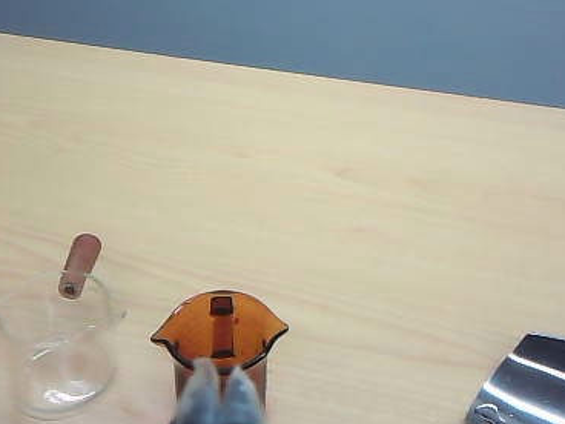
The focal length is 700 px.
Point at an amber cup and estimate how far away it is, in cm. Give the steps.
Location: (229, 327)
Edge pixels: (151, 337), (268, 350)
Span in pixels = sqrt((268 - 151)^2 + (350 - 337)^2) = 118 px
Physical span: about 6.2 cm
Distance = focal length * physical span / span in pixels = 700 * 6.2 / 118 = 36.8 cm
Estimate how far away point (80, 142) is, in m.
0.661
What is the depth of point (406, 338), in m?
0.455
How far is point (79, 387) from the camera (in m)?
0.413
